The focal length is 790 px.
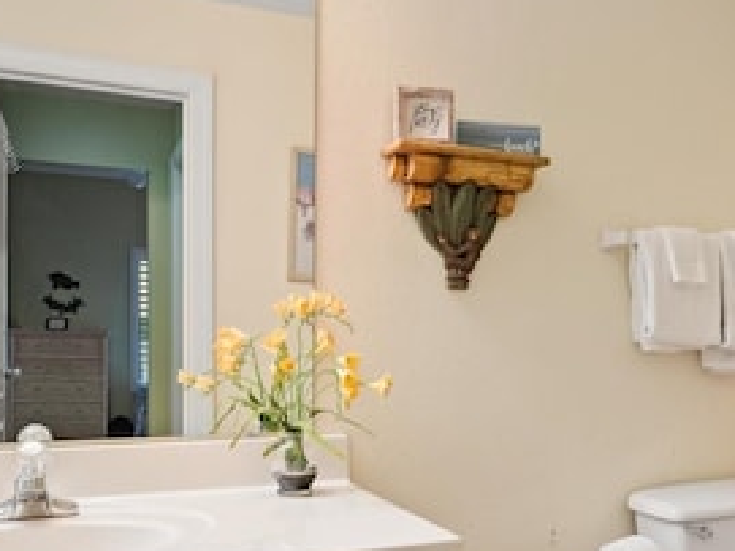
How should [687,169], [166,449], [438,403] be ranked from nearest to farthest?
1. [166,449]
2. [438,403]
3. [687,169]

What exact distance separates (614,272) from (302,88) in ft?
3.01

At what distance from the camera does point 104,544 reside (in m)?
1.31

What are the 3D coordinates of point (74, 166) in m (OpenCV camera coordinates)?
(-0.55, -0.20, 1.53)

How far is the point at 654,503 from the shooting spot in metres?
1.90

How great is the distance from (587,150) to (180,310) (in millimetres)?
1091

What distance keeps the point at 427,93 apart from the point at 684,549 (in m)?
1.24

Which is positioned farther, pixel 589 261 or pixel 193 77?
pixel 589 261

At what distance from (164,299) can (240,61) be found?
1.68 ft

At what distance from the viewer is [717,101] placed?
2.20 m

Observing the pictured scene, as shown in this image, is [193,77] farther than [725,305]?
No

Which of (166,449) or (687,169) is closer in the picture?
(166,449)

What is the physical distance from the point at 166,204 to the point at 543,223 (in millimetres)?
901

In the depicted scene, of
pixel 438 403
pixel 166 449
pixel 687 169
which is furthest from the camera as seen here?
pixel 687 169

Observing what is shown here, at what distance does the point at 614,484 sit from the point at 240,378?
1038mm

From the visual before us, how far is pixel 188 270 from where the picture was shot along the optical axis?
159 cm

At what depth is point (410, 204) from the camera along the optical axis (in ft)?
5.84

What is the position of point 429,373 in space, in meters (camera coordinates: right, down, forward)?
(0.15, 0.23, 1.80)

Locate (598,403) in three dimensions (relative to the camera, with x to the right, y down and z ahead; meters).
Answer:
(0.59, 0.33, 1.98)

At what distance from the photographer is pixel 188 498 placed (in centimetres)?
148

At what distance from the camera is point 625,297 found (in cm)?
203

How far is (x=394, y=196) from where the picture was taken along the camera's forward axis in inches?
70.4

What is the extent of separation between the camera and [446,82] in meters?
1.86
